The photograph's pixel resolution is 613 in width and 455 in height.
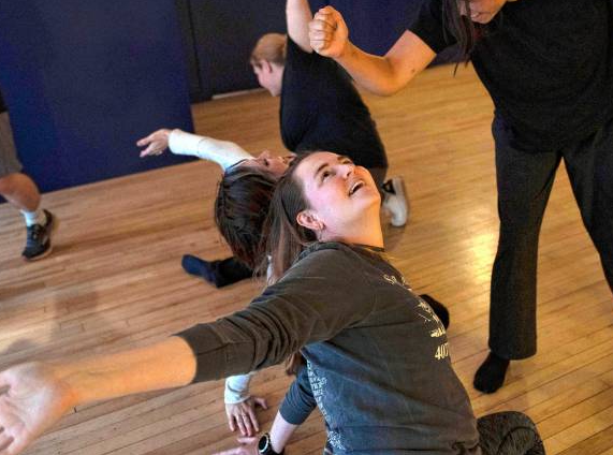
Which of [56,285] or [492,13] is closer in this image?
[492,13]

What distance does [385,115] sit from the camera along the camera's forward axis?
4.93m

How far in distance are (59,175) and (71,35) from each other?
836mm

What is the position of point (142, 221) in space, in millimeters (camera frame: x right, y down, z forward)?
(-864, -31, 3314)

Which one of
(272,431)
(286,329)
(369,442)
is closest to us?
(286,329)

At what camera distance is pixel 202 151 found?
2.02 meters

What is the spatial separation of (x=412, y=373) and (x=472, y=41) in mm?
760

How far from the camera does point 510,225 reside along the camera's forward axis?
5.65ft

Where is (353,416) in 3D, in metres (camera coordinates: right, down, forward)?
(0.08, 0.31, 1.03)

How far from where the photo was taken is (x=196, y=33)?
591 centimetres

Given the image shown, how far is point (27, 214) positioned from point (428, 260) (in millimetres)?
1880

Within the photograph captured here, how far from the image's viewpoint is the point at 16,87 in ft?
11.9

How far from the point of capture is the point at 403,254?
2704 mm

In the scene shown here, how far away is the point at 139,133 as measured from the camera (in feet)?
13.1

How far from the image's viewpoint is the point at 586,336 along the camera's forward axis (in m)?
2.06

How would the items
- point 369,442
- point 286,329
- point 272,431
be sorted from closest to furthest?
1. point 286,329
2. point 369,442
3. point 272,431

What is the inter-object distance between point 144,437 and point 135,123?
102 inches

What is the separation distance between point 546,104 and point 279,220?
30.1 inches

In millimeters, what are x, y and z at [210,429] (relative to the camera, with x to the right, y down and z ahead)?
(-274, 581, 1812)

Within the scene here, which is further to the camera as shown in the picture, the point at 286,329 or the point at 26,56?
the point at 26,56

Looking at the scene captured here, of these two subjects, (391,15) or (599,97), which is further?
(391,15)

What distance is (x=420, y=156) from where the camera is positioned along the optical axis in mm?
3911

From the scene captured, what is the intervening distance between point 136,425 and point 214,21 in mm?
4799
